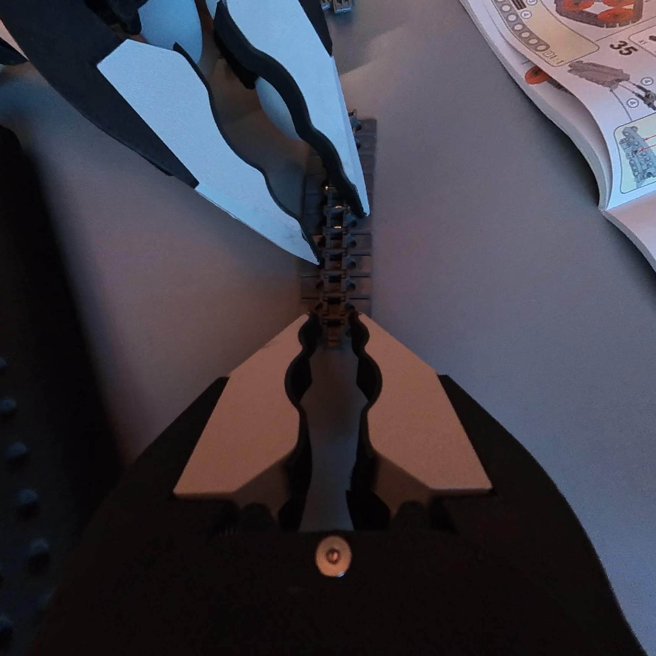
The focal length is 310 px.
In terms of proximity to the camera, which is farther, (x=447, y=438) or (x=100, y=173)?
(x=100, y=173)

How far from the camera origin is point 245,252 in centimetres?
17.6

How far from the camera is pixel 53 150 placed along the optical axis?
0.21 m

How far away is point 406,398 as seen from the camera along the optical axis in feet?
0.28

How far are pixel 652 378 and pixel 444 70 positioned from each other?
20.1 cm

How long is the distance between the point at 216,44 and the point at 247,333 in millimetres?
128

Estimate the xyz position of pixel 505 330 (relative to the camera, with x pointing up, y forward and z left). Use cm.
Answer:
(-0.2, 15.0, -8.9)

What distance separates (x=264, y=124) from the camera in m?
0.19

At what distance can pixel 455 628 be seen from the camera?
0.131ft

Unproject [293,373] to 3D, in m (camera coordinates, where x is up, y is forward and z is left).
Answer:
(-0.015, 0.098, 0.011)

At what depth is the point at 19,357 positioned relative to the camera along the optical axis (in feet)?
0.50

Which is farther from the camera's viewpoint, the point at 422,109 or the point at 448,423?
the point at 422,109

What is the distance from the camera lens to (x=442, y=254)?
0.16 metres

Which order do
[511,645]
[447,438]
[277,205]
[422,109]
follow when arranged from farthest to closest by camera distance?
1. [422,109]
2. [277,205]
3. [447,438]
4. [511,645]

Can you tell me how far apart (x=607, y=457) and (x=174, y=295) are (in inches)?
9.04

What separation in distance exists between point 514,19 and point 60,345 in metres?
0.31

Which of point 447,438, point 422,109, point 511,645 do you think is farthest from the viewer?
point 422,109

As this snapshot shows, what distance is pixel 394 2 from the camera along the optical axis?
203 mm

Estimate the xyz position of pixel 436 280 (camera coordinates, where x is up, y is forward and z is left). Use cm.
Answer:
(2.4, 16.0, -5.7)

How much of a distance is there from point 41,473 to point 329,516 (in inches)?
5.11

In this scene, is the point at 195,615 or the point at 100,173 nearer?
the point at 195,615

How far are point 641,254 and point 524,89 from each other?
0.11 m

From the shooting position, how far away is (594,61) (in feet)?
0.53
